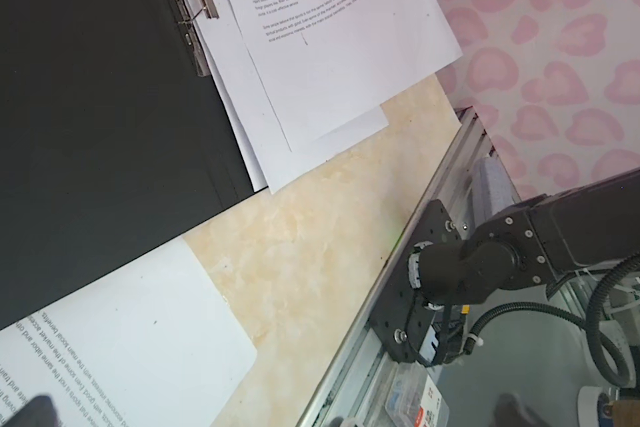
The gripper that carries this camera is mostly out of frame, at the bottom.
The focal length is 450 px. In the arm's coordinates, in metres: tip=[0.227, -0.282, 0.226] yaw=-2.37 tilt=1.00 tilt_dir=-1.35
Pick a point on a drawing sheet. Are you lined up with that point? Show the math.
Drawing sheet: pixel (283, 161)
Spot straight below the gripper: (22, 370)
Error right in the image ≈ 0.190 m
Error up in the image ≈ 0.157 m
Image right, in the arm's axes = (cos(yaw), sin(yaw)) = (cos(-2.37), sin(-2.37)) = (-0.717, -0.697)
Image up, in the arm's axes = (-sin(yaw), cos(yaw)) = (0.697, -0.717)
Move = error right · image right + error up · image up = 0.190 · (-0.717, -0.697) + 0.157 · (0.697, -0.717) = (-0.027, -0.245) m
Goal = tip + move = (0.227, -0.282) + (-0.027, -0.245) = (0.200, -0.527) m
Length of the move = √((-0.027)² + (-0.245)²) = 0.246 m
Lined up (within 0.02 m)? 0.246 ≥ 0.02, so no
